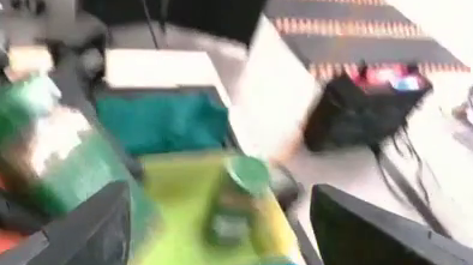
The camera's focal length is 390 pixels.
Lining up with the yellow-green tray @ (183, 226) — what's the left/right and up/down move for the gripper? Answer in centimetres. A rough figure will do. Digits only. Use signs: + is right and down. -2, 18
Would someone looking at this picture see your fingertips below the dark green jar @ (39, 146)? yes
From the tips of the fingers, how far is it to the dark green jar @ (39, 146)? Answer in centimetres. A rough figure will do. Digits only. 10
